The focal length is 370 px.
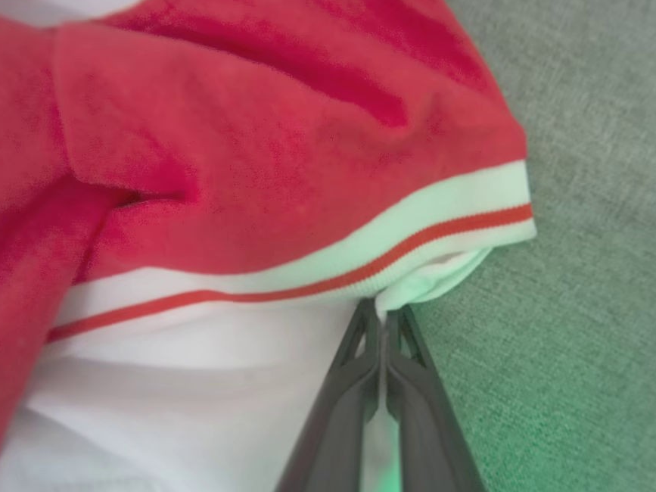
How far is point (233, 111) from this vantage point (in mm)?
82

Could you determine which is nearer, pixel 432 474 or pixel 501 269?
pixel 432 474

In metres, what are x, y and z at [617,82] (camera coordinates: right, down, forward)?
(0.069, -0.039, 0.080)

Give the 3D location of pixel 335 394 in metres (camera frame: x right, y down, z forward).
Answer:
(0.002, 0.027, 0.069)

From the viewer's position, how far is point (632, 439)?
0.273ft

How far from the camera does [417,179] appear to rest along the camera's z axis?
83mm

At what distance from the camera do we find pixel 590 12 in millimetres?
81

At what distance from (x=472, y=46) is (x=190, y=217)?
2.94 inches

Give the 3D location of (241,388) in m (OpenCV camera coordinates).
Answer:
(-0.021, 0.035, 0.094)

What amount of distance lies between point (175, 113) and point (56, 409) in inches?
3.13

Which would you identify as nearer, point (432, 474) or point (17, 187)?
point (432, 474)

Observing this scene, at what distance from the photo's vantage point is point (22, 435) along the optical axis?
10.2cm

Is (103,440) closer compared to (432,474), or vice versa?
(432,474)

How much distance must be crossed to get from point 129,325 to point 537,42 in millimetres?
120

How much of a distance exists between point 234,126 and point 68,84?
0.116 feet

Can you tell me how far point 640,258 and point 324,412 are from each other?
0.081m

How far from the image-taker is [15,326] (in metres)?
0.089

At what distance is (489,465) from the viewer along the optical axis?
89 mm

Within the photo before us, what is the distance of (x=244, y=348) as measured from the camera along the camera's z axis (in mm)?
95

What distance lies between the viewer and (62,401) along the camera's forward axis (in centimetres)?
10.1

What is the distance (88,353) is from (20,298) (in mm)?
22
